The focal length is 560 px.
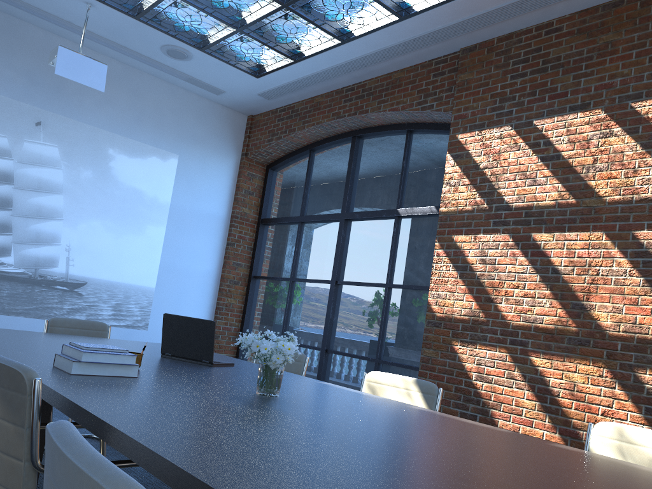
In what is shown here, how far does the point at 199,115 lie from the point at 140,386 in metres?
6.10

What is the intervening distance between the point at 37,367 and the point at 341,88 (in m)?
5.28

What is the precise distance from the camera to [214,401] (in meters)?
2.20

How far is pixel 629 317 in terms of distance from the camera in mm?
3927

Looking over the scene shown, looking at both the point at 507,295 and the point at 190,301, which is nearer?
the point at 507,295

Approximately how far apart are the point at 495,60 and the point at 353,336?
3272mm

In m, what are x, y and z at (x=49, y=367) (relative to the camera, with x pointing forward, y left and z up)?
(2.45, 1.20, -0.44)

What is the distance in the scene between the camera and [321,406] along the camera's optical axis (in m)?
2.49

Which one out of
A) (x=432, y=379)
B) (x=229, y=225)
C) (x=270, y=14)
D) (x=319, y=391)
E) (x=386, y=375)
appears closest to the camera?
(x=319, y=391)

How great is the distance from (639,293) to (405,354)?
253cm

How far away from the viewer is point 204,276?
784 centimetres

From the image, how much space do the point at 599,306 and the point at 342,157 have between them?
4.00 meters

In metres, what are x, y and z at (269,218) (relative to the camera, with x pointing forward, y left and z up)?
(8.24, 0.83, 0.71)

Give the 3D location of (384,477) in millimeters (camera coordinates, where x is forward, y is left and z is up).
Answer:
(1425, -149, -533)

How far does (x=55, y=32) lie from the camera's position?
644cm

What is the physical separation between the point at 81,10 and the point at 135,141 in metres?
1.69

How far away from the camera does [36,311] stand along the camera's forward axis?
643 cm

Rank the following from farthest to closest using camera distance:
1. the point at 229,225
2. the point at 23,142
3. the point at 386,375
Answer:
the point at 229,225
the point at 23,142
the point at 386,375

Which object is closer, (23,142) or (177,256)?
(23,142)

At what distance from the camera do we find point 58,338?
3.84 meters

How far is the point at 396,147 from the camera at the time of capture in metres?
6.57

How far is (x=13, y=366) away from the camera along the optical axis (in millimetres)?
1663

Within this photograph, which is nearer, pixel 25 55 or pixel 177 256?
pixel 25 55
